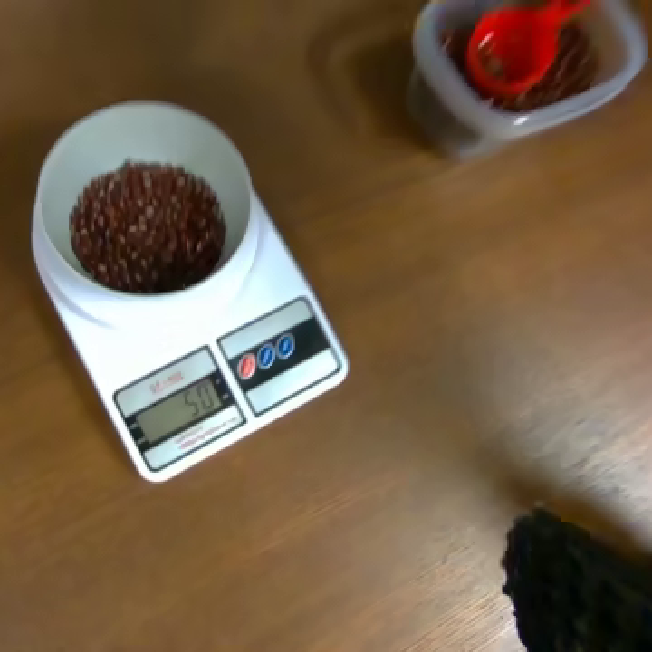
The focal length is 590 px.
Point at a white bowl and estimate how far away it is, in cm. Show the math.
Location: (153, 133)
Endpoints: (35, 221), (250, 203)
Size in pixels = sqrt((250 - 35)**2 + (221 - 203)**2) = 216 px
Actual size ~ 12.1 cm
Distance from the camera = focal length * actual size / size in pixels = 590 * 12.1 / 216 = 33.1 cm
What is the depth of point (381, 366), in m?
0.41
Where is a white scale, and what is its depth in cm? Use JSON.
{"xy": [200, 379], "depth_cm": 37.3}
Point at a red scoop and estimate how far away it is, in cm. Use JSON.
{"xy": [509, 55], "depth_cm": 43.0}
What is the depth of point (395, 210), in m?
0.44
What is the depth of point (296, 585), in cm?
36.8
